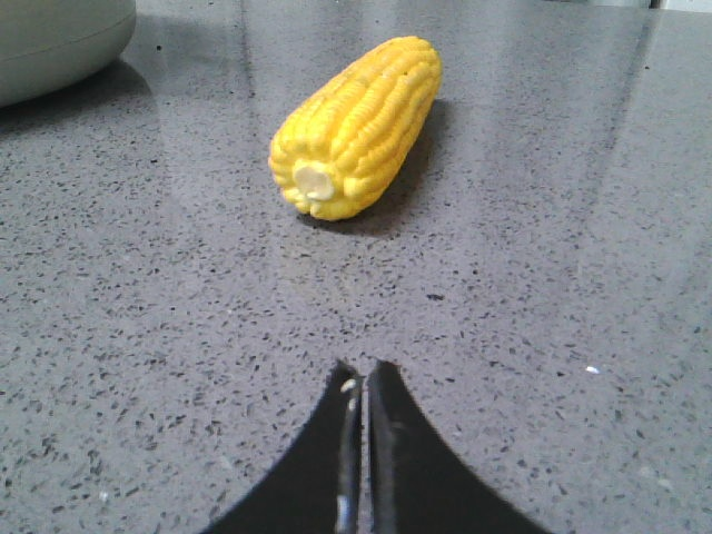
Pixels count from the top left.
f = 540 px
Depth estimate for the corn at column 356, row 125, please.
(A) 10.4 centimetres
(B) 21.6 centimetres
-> B
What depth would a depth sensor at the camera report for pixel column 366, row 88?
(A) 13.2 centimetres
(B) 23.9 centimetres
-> B
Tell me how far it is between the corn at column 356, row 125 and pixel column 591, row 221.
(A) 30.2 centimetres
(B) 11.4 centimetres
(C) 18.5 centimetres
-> B
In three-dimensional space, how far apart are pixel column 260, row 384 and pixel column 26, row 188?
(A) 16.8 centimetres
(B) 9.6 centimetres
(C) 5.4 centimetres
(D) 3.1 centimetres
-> A
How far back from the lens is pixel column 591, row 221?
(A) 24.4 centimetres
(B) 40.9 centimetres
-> A
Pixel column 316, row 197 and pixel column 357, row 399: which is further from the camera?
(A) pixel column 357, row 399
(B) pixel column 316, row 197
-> B
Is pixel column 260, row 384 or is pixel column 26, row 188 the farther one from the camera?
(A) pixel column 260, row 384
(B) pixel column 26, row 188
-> B
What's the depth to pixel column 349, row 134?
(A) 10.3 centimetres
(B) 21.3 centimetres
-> B
